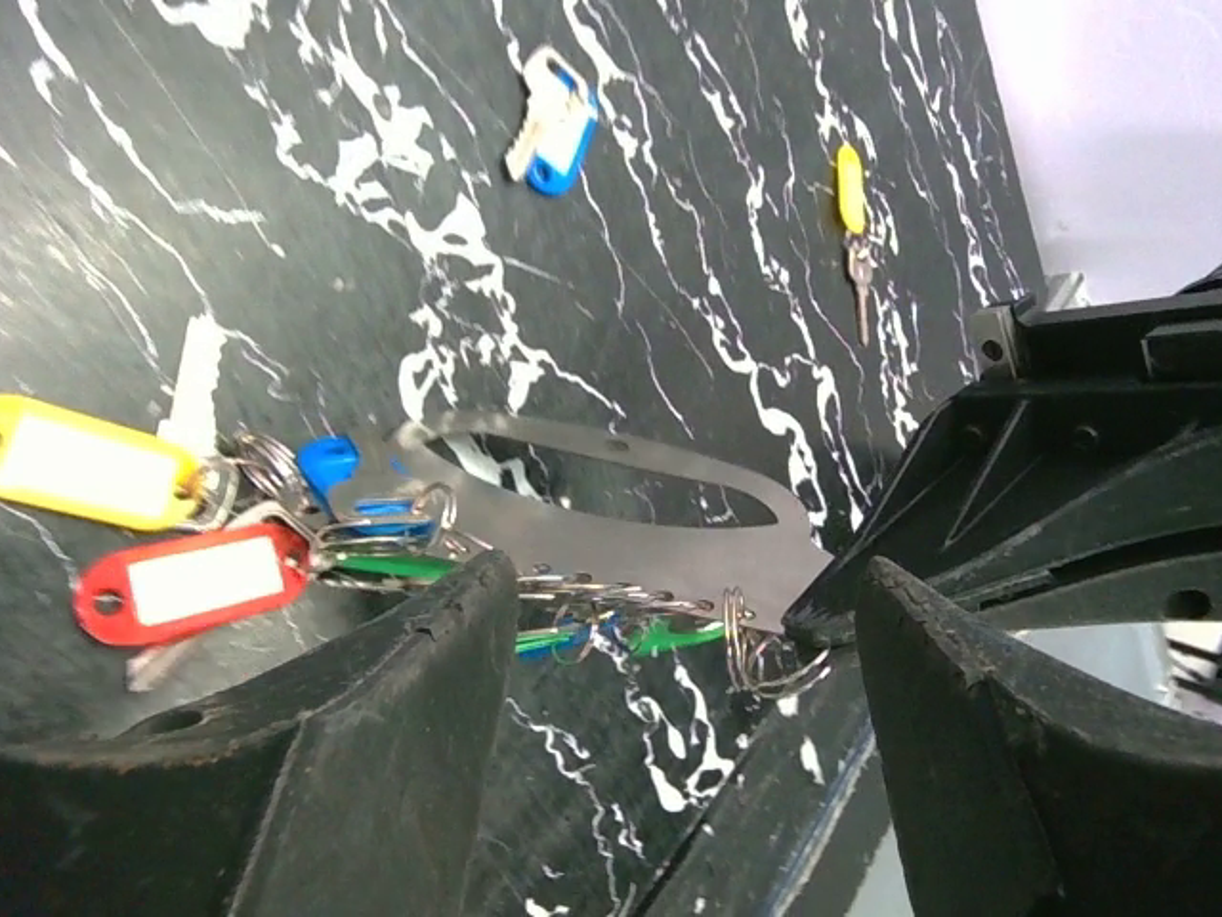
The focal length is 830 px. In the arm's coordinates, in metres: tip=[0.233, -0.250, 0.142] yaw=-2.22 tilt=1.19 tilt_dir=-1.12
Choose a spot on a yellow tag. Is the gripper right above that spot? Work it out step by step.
Yellow tag: at (44, 457)
Going straight down, the gripper lands at: (400, 557)
Error right in the image ≈ -0.071 m
Error up in the image ≈ 0.022 m
Image right, in the arm's axes = (cos(yaw), sin(yaw)) = (cos(-2.22), sin(-2.22)) = (-0.605, -0.797)
Image up, in the arm's axes = (-sin(yaw), cos(yaw)) = (0.797, -0.605)
Move = error right × image right + error up × image up = -0.071 × (-0.605, -0.797) + 0.022 × (0.797, -0.605) = (0.060, 0.043) m
New position = tip + move = (0.233, -0.250) + (0.060, 0.043) = (0.293, -0.207) m
Distance to move = √(0.060² + 0.043²) = 0.074 m
Lined up (within 0.02 m)? 0.074 ≥ 0.02, so no
